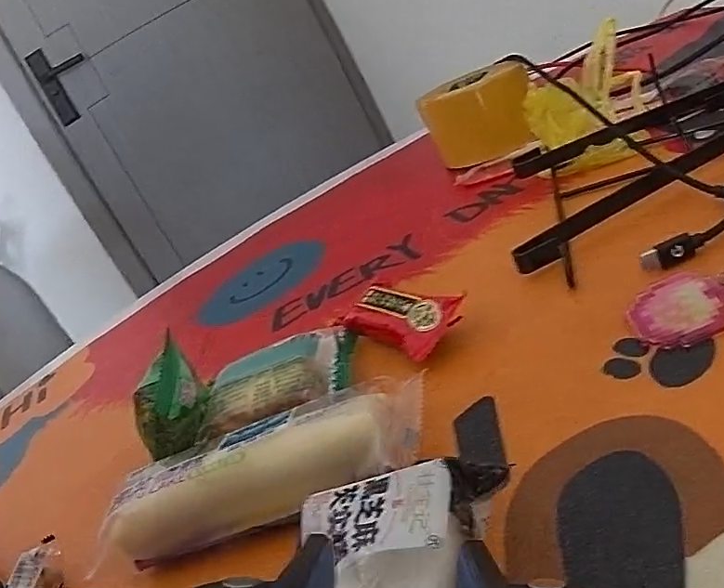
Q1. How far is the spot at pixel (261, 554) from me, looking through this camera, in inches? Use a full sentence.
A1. The spot at pixel (261, 554) sits 9.0 inches from the camera.

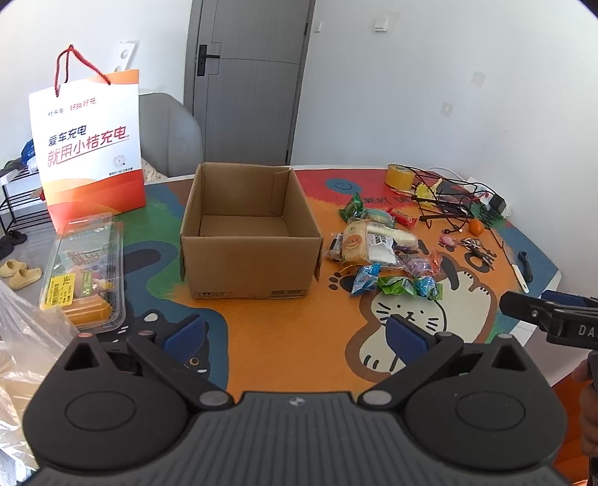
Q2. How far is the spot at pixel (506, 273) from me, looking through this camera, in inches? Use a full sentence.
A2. The spot at pixel (506, 273) sits 19.0 inches from the camera.

